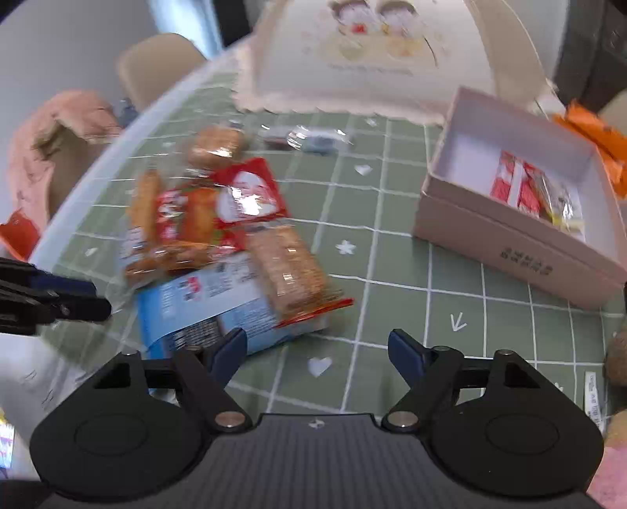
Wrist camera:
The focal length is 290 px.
Does the point at (399, 239) appear closer to the camera than the point at (472, 130) in this picture? Answer yes or no.
Yes
Estimate how far from the lens the point at (139, 175) is.
34.0 cm
what depth is the point at (296, 328) at
19.3 cm
